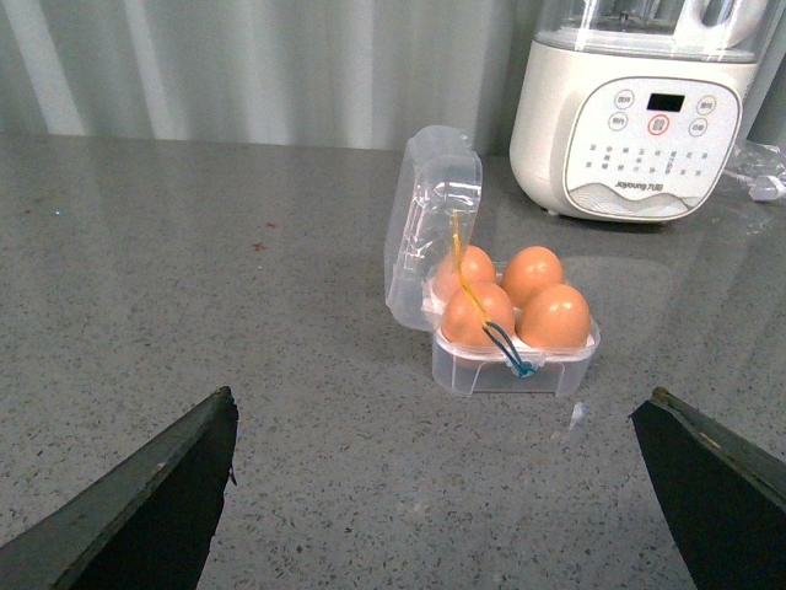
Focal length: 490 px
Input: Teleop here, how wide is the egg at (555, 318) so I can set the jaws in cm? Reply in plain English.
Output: A gripper closing on the egg at (555, 318) needs an opening of about 3.9 cm.
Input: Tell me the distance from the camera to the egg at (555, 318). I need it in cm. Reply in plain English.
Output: Measured from the camera, the egg at (555, 318) is 27.5 cm away.
